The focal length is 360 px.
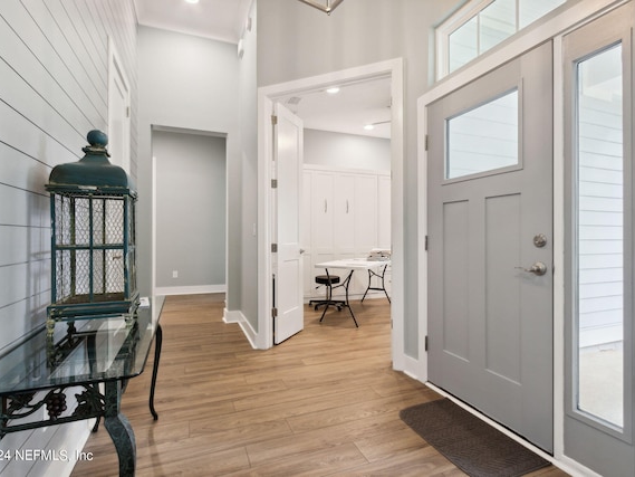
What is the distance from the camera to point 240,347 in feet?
11.6

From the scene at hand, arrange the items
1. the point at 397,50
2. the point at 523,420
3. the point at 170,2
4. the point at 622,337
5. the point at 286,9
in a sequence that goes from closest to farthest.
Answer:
the point at 622,337 < the point at 523,420 < the point at 397,50 < the point at 286,9 < the point at 170,2

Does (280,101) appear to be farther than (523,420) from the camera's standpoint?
Yes

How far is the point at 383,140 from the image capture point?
7011mm

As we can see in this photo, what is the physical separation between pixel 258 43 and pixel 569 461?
3.88m

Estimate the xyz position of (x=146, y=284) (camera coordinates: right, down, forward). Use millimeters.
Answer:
(-2164, 582, 4650)

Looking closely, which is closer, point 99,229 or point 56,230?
point 56,230

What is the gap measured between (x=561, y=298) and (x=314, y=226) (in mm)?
4356

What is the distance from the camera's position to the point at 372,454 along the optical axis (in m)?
1.81

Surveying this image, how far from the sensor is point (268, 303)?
11.3 ft

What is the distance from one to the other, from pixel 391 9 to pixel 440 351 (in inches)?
102

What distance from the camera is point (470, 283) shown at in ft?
7.29

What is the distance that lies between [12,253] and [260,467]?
1368 mm

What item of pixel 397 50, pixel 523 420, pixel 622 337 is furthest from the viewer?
pixel 397 50

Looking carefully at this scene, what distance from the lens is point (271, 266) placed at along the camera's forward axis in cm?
348

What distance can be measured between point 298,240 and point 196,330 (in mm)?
1609

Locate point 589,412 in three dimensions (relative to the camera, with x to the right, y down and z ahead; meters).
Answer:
(1.21, 0.78, 1.58)

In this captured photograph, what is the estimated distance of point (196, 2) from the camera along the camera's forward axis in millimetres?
4105

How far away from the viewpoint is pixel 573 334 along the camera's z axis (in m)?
1.63

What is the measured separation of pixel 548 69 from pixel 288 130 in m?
2.50

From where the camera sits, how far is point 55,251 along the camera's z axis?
4.59 feet

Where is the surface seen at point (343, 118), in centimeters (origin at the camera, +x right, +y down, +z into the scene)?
(43, -195, 591)

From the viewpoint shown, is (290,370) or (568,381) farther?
(290,370)
